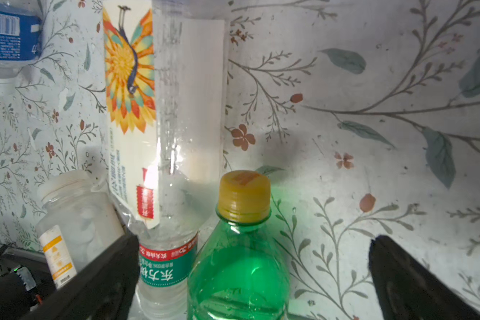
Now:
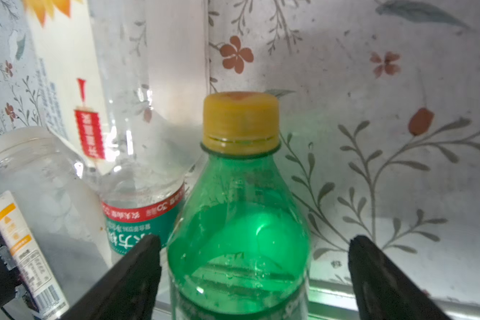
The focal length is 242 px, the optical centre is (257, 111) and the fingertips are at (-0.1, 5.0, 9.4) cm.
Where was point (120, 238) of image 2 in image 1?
[150, 272]
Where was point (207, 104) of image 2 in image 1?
[222, 185]
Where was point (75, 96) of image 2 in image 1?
[139, 178]
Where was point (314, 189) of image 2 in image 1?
[295, 242]
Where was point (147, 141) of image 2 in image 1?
[178, 201]
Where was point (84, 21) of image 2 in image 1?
[153, 137]
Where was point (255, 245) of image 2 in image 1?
[249, 283]
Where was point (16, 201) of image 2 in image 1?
[62, 234]
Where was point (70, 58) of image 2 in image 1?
[139, 156]
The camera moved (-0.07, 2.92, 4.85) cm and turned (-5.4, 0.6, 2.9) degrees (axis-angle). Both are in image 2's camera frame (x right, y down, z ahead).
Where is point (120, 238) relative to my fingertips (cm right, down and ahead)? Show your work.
Same point in image 1: (150, 272)
Lens distortion: small
Without the rotation = (150, 272) rotated by (5.4, -0.6, -2.9) degrees = (160, 246)
Parallax in x = 160 - 120 = 40 px
Pixels from centre = 160 - 257 = -97 px
Depth = (focal length · move right - pixels from centre · move ahead) / parallax = (242 · (-0.07) - (-97) · 4.85) / 40 = (-16.94 - (-470.45)) / 40 = 453.51 / 40 = 11.3 cm
Right of the camera ≈ -6.4 cm
Down from the camera ≈ 5.6 cm
Offset = (right, down, depth) - fingertips = (-6.4, 5.6, 11.3) - (-0.1, 5.0, 9.4) = (-6.3, 0.6, 1.9) cm
Between the fingers? no
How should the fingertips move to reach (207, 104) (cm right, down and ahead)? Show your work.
Same point in image 1: (222, 185)
Lens distortion: small, but non-square pixels can throw off triangulation
Depth by eye ≈ 8.9 cm
Right of the camera = (x - centre x) · depth / focal length = (207 - 257) · 8.9 / 242 = -1.8 cm
Down from the camera = (y - centre y) · depth / focal length = (104 - 111) · 8.9 / 242 = -0.3 cm
Offset = (right, down, depth) - fingertips = (-1.8, -0.3, 8.9) - (-0.1, 5.0, 9.4) = (-1.7, -5.3, -0.5) cm
Between the fingers? no
